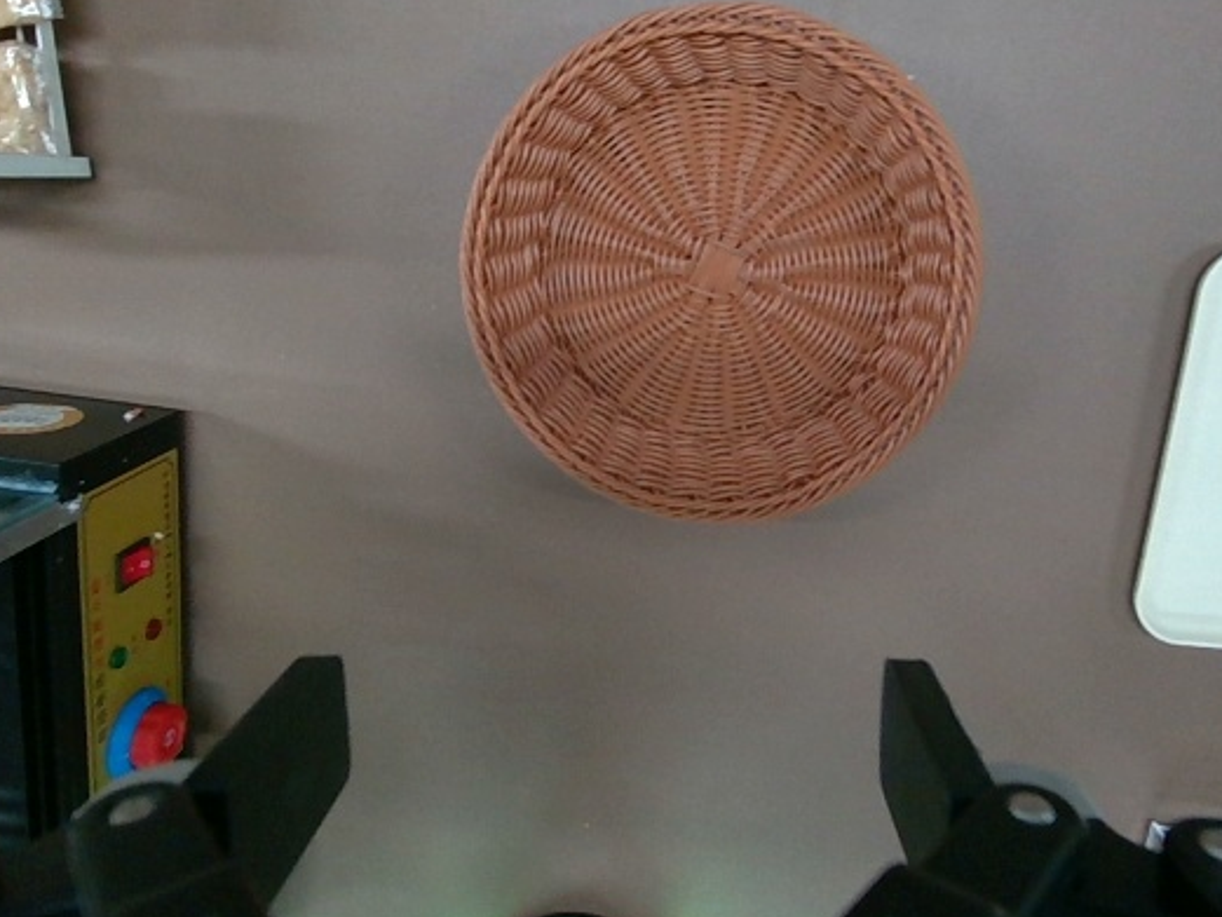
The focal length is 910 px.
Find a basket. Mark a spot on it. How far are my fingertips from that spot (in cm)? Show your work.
Where the fingertips would meet: at (621, 672), depth: about 16.3 cm
Basket: at (721, 228), depth: about 54.8 cm
Forward = object depth - fingertip depth = 54.8 - 16.3 = 38.5 cm
Right of the fingertips: about 3.2 cm
Down from the fingertips: about -14.4 cm
Total distance = sqrt(forward^2 + right^2 + down^2) = sqrt(38.5^2 + 3.2^2 + (-14.4)^2) = 41.2 cm
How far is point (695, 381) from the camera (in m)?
0.571
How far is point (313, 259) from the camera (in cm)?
58.0
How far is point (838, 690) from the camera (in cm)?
63.0
